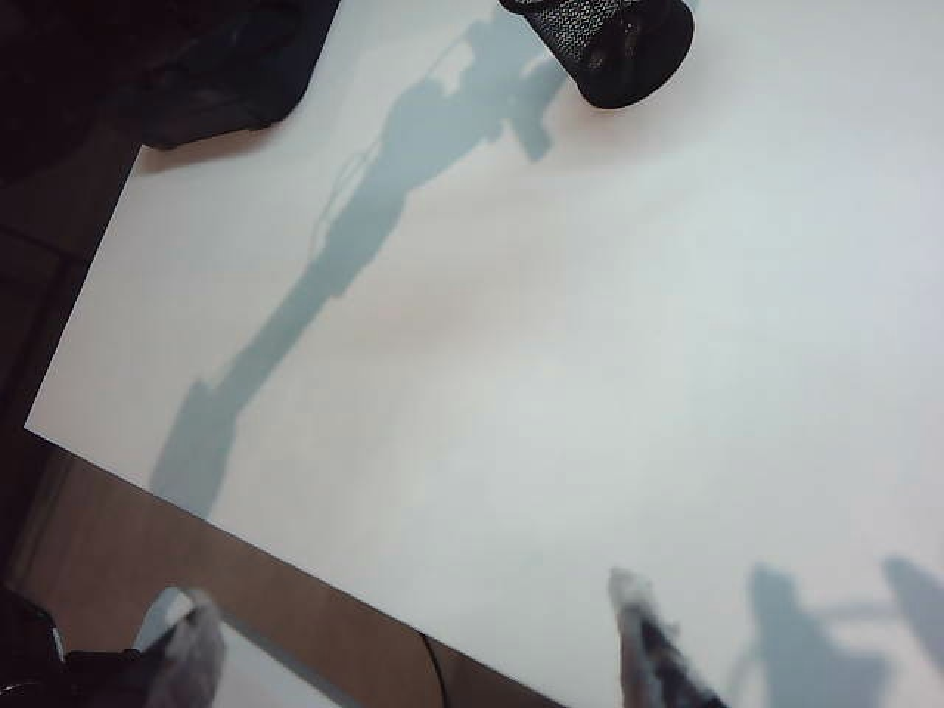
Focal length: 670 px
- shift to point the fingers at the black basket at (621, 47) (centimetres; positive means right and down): [8.8, -2.4]
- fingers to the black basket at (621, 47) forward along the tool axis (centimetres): 39.1
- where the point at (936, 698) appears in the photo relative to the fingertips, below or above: below
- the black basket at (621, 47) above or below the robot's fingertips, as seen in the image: above
